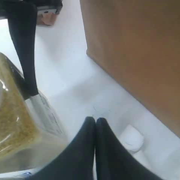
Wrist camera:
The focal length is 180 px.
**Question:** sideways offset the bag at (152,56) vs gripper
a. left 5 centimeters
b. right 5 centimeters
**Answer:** b

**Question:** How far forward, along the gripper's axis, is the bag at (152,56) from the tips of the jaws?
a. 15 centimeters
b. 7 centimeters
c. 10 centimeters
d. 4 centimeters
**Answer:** d

